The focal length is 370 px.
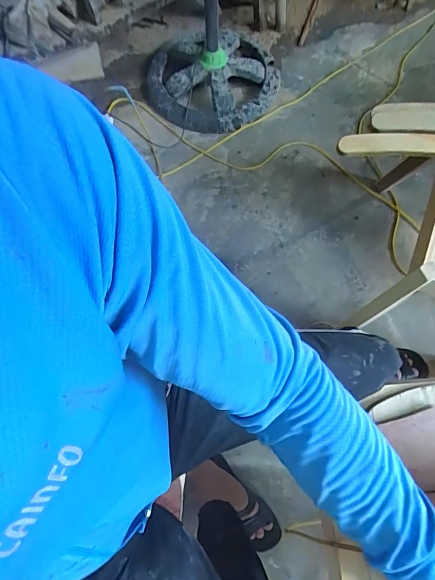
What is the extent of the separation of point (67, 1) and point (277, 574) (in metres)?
1.671

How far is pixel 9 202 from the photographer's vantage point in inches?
5.44

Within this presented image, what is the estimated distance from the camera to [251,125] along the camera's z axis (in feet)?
4.221

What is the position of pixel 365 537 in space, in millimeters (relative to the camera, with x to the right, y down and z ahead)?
(118, 197, 291)

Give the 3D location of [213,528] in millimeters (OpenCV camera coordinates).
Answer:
(-7, 444, 682)

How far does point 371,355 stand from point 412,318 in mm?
668

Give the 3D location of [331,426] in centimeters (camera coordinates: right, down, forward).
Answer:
(8.7, 10.4, 28.0)

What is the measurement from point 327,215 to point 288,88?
52.9 centimetres

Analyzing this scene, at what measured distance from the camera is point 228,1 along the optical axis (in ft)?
4.673

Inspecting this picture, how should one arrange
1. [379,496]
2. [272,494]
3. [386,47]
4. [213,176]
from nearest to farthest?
[379,496] → [272,494] → [213,176] → [386,47]

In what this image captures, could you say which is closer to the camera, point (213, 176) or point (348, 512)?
point (348, 512)

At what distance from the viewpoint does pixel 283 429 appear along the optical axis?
0.955 ft

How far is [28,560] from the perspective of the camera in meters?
0.211

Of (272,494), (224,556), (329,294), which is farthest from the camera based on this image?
(329,294)

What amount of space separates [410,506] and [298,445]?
10.2 centimetres

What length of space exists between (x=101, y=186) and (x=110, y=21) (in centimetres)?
131.2

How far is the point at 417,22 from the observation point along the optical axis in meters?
1.722

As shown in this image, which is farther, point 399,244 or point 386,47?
point 386,47

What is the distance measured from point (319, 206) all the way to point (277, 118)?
1.198 ft

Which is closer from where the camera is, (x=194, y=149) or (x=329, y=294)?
(x=329, y=294)

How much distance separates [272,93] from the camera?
1339 mm

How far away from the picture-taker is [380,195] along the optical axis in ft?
3.980

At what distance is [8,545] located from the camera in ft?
0.588
